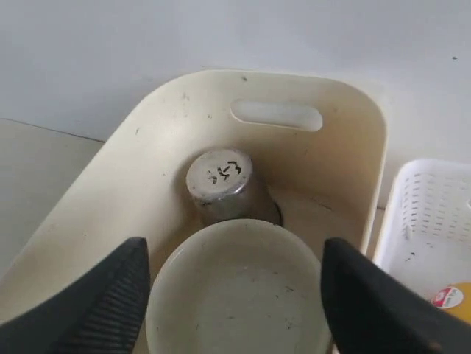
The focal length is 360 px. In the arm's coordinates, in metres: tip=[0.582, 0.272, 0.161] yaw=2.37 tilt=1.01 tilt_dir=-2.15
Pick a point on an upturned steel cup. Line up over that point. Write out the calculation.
Upturned steel cup: pixel (219, 181)
Going straight down, the gripper lands at: (307, 353)
Error right in the image ≈ -0.047 m
Error up in the image ≈ 0.112 m
Image right, in the arm's axes = (cos(yaw), sin(yaw)) = (cos(2.37), sin(2.37)) = (-0.717, 0.697)
Image up, in the arm's axes = (-sin(yaw), cos(yaw)) = (-0.697, -0.717)
Move = error right × image right + error up × image up = -0.047 × (-0.717, 0.697) + 0.112 × (-0.697, -0.717) = (-0.044, -0.113) m
Target = tip + move = (0.582, 0.272) + (-0.044, -0.113) = (0.538, 0.159) m
Length of the move = √((-0.044)² + (-0.113)²) = 0.121 m
Lined up before the move (within 0.02 m)? 0.121 ≥ 0.02, so no
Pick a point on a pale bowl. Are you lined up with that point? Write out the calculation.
Pale bowl: pixel (239, 295)
Going straight down, the gripper lands at: (307, 353)
Error right in the image ≈ -0.049 m
Error up in the image ≈ 0.043 m
Image right, in the arm's axes = (cos(yaw), sin(yaw)) = (cos(2.37), sin(2.37)) = (-0.717, 0.697)
Image up, in the arm's axes = (-sin(yaw), cos(yaw)) = (-0.697, -0.717)
Move = error right × image right + error up × image up = -0.049 × (-0.717, 0.697) + 0.043 × (-0.697, -0.717) = (0.005, -0.065) m
Target = tip + move = (0.582, 0.272) + (0.005, -0.065) = (0.587, 0.207) m
Length of the move = √(0.005² + (-0.065)²) = 0.065 m
Lined up (within 0.02 m)? 0.065 ≥ 0.02, so no
